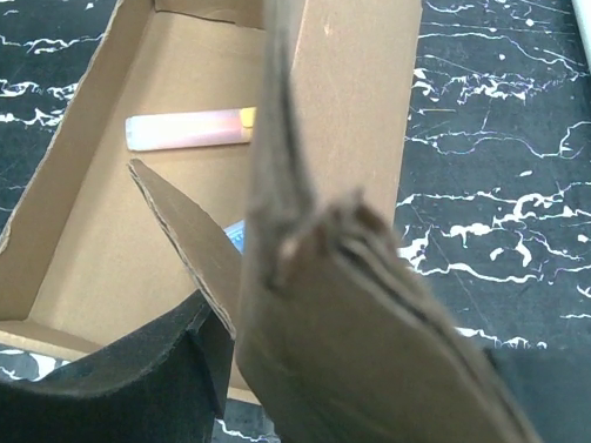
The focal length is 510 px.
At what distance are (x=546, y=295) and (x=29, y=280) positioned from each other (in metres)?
0.319

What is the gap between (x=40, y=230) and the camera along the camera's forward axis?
0.289m

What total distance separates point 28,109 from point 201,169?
12.2 centimetres

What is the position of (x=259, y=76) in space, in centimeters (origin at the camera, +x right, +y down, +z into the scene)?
(-2.6, -10.4, 36.6)

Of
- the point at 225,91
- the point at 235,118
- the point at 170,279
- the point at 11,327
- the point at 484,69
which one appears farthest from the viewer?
the point at 484,69

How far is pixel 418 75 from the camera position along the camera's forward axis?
383 mm

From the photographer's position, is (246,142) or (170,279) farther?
(246,142)

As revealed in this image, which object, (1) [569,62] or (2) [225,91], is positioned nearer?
(2) [225,91]

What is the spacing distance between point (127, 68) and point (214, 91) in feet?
0.197

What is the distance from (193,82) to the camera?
14.06 inches

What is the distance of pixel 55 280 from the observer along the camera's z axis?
0.301m

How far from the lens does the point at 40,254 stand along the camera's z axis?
0.961 ft

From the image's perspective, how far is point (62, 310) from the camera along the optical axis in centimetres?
29.6

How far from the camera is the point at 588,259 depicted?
0.345 metres

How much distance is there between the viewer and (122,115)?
0.342 m

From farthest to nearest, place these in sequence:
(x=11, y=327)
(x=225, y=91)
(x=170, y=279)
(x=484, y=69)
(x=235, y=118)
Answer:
(x=484, y=69) > (x=225, y=91) > (x=235, y=118) > (x=170, y=279) > (x=11, y=327)

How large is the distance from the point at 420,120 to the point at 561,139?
0.111m

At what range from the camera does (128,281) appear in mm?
306

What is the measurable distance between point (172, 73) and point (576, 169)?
0.989 ft

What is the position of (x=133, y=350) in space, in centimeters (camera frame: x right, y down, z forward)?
(-2.7, 2.2, 8.7)

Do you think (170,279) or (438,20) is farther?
(438,20)

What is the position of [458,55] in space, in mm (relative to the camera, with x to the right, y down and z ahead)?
(128, -130, 394)

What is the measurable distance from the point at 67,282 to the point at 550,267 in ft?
1.015
